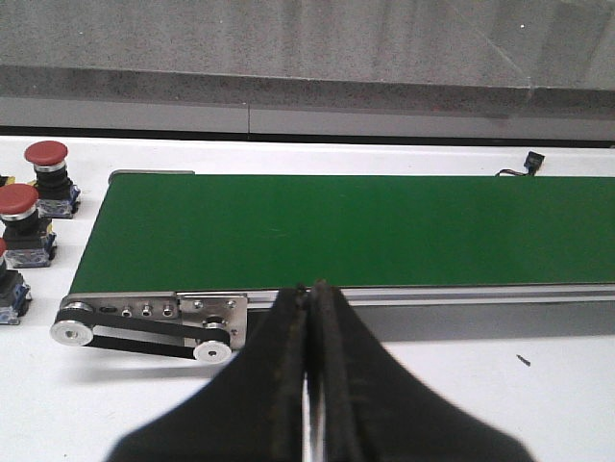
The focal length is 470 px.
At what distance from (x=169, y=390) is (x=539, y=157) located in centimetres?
55.8

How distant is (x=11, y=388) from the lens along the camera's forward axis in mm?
357

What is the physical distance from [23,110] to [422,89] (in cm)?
50.9

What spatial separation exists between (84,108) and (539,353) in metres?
0.583

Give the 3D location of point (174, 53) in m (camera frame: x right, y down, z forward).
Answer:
(-0.175, -0.206, 0.622)

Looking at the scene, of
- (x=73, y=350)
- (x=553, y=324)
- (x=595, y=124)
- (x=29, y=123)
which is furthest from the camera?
(x=595, y=124)

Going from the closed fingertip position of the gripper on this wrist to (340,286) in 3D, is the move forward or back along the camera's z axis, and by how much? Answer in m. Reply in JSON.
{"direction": "forward", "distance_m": 0.255}

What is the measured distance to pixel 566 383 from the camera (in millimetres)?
405

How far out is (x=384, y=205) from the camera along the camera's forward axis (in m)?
0.455

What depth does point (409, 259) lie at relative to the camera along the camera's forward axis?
1.311ft

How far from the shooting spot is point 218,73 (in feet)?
1.933

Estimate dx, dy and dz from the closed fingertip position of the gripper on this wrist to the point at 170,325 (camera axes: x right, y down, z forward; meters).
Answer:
(-0.101, 0.051, 0.232)

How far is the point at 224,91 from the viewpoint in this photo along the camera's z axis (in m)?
0.602

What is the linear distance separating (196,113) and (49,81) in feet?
0.568

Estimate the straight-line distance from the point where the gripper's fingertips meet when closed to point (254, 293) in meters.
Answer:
0.251

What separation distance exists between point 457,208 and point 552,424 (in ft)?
0.642

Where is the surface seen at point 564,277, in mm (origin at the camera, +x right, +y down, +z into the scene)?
(213, 55, 398)

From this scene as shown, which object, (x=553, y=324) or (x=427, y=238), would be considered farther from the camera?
(x=553, y=324)

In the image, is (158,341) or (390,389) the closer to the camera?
(390,389)

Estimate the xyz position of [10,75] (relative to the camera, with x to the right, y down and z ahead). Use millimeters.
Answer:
(-352, -160, 563)

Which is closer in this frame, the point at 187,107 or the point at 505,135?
the point at 187,107

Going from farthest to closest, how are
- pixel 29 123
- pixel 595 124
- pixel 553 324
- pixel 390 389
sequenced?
pixel 595 124 → pixel 29 123 → pixel 553 324 → pixel 390 389

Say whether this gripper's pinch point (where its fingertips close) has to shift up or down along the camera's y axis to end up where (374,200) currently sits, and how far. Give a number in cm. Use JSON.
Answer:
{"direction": "up", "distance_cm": 4.3}

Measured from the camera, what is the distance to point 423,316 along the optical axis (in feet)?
1.472

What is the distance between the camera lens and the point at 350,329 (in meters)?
0.089

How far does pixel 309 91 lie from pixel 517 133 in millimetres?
317

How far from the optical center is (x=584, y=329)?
0.453 meters
